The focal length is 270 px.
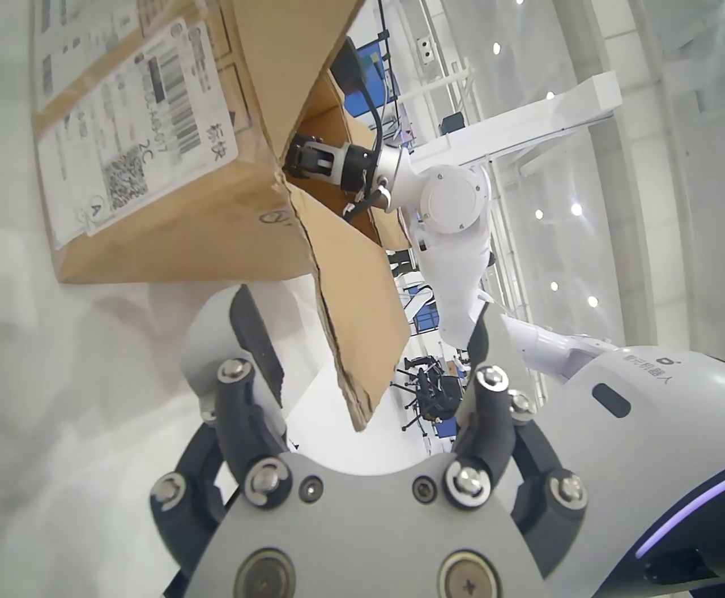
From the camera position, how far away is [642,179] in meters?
3.518

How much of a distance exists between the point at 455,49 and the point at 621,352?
7043mm

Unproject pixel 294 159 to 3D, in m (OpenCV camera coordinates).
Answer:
(-0.083, -0.158, 0.300)

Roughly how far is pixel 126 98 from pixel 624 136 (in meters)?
5.416

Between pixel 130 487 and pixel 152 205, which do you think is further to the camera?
pixel 130 487

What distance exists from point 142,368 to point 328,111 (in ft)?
1.321

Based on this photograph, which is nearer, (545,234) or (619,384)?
(619,384)

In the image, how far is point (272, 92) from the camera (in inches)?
4.10

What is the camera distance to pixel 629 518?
0.248 m

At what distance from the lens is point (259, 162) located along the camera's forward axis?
0.355 ft

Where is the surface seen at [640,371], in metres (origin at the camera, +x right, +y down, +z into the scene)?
(0.339, 0.089, 0.315)

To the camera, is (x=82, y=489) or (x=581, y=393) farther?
(x=581, y=393)

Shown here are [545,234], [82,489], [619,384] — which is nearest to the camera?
[82,489]

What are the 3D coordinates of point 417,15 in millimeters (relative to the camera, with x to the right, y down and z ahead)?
(951, -5624, 4971)

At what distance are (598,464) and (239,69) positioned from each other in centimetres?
46.9

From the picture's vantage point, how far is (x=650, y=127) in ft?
10.806

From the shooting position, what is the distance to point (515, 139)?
14.160 ft

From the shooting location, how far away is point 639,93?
3191mm

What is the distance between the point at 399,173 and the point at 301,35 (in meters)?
0.221

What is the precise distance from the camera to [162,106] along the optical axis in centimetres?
11.8

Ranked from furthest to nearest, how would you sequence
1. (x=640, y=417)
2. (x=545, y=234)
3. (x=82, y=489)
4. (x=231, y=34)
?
(x=545, y=234) → (x=640, y=417) → (x=82, y=489) → (x=231, y=34)

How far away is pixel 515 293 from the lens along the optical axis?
6155 millimetres

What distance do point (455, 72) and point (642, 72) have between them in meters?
3.289
